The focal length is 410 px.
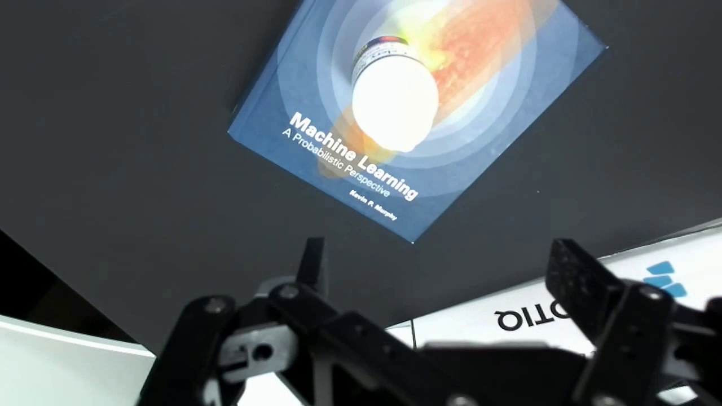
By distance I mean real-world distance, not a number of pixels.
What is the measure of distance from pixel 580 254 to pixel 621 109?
0.326m

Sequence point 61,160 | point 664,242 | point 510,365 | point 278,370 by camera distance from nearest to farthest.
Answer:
point 510,365 < point 278,370 < point 61,160 < point 664,242

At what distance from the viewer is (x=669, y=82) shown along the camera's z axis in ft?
1.252

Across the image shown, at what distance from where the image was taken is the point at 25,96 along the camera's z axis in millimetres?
371

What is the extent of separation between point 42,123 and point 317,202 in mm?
267

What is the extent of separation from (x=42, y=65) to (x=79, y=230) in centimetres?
18.3

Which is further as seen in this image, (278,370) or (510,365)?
(278,370)

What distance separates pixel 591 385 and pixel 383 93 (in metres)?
0.195

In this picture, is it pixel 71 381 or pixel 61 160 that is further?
pixel 71 381

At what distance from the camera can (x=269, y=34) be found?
34.7cm

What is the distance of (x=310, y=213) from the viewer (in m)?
0.452

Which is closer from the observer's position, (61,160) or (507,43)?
(507,43)

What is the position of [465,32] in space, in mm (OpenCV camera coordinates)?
(77, -130, 312)

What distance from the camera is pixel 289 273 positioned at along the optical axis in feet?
1.646

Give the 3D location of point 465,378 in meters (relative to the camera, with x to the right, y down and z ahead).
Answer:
(0.020, 0.035, 0.083)

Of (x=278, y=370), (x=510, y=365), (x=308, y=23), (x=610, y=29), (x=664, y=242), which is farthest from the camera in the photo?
(x=664, y=242)

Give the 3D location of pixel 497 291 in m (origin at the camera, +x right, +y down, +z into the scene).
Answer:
(0.171, 0.111, 0.531)

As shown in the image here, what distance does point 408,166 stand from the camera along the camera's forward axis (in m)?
0.374

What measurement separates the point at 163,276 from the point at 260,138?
0.254 metres

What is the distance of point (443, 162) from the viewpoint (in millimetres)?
374

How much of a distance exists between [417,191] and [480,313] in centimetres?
22.3

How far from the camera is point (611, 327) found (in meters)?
0.094

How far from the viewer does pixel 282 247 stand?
47.9cm
